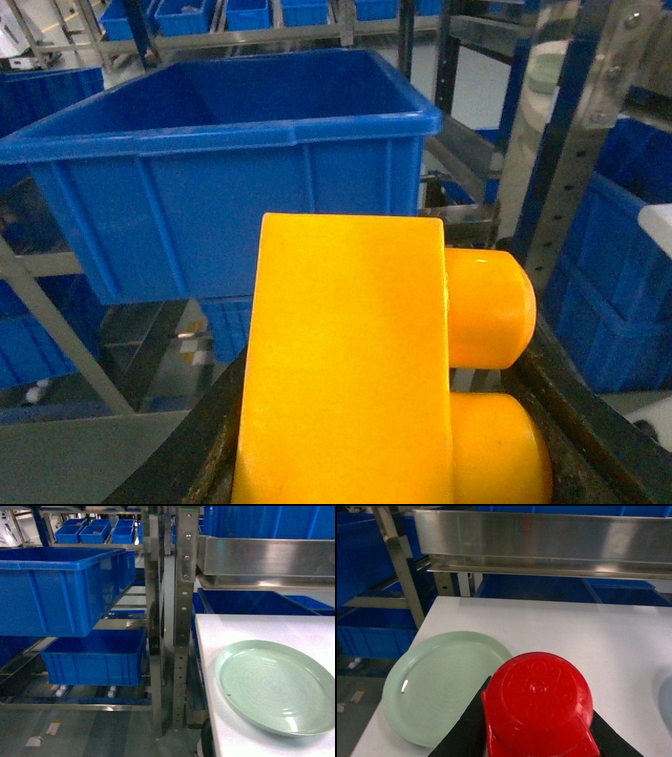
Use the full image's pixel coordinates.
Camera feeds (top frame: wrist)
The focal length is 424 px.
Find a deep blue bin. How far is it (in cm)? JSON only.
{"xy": [226, 157], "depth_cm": 32.1}
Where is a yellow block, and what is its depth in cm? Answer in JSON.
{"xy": [352, 367], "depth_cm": 7.2}
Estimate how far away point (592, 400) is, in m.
0.072
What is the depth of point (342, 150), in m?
0.328
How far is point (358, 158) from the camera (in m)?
0.336
